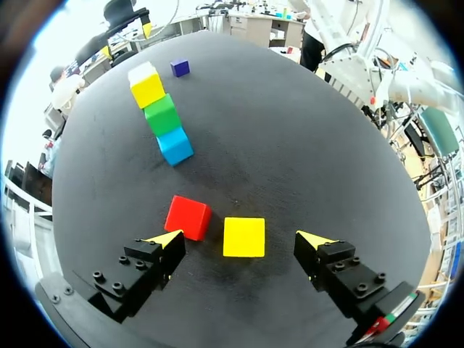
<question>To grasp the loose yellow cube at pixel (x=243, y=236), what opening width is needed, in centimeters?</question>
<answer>Best guess: 3.2 centimeters.</answer>
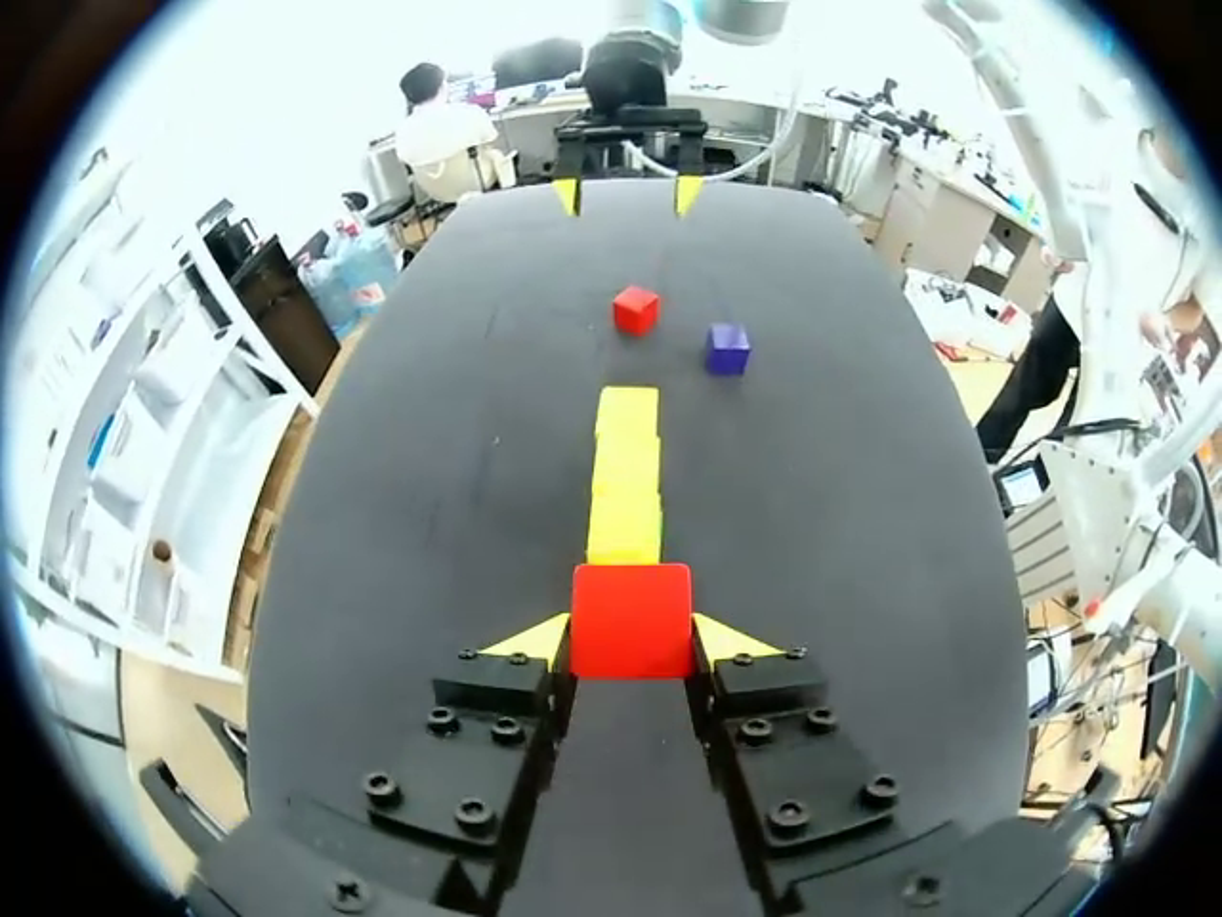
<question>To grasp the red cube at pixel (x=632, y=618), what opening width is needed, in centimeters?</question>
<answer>Best guess: 3.2 centimeters.</answer>
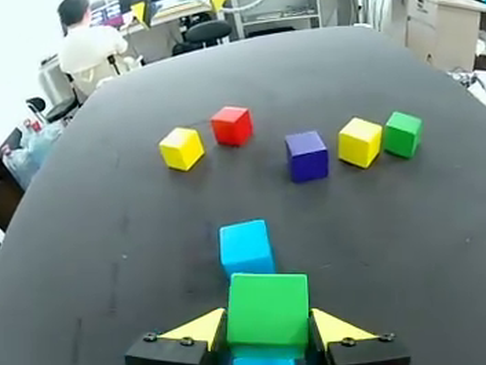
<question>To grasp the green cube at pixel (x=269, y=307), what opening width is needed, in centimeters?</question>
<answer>Best guess: 3.1 centimeters.</answer>
